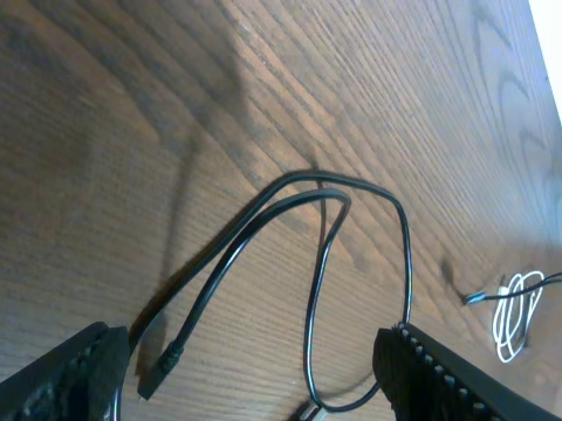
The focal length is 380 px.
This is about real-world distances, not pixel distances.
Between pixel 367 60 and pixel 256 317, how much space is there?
170 millimetres

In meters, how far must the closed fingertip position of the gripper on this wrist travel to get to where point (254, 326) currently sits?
0.115

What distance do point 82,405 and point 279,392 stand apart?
0.560 feet

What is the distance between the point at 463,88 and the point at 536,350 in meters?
0.582

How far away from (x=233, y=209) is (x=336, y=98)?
0.314ft

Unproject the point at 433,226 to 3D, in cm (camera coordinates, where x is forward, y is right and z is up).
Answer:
(34.0, 13.2, -1.4)

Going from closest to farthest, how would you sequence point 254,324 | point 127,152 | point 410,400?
point 410,400 → point 127,152 → point 254,324

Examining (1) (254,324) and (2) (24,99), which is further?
(1) (254,324)

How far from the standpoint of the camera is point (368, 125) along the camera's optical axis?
0.252 meters

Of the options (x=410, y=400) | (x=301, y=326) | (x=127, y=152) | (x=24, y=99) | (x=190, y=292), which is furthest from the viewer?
(x=301, y=326)

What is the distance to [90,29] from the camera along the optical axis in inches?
5.07

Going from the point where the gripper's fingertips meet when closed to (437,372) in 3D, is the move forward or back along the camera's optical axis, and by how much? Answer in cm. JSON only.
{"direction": "back", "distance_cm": 2.0}

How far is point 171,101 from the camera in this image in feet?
0.505

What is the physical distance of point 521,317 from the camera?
58.5 centimetres

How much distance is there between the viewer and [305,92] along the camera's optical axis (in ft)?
0.682

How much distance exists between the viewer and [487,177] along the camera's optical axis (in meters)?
0.412

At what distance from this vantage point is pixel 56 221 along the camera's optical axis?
0.424 ft

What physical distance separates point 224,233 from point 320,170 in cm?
7.4

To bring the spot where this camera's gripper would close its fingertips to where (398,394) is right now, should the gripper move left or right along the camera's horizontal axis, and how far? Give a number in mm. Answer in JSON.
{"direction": "right", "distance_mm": 36}

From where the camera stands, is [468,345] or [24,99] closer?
[24,99]

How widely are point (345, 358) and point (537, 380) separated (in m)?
0.679

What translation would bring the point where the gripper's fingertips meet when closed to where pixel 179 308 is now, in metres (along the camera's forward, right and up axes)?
(0.075, -0.038, -0.011)

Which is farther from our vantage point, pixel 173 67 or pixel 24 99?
pixel 173 67

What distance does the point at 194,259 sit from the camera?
0.567 ft

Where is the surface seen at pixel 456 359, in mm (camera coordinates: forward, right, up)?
(76, 34, -29)

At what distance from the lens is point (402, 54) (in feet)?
0.882

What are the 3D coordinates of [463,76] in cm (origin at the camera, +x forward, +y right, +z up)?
(34.0, 15.7, 11.6)
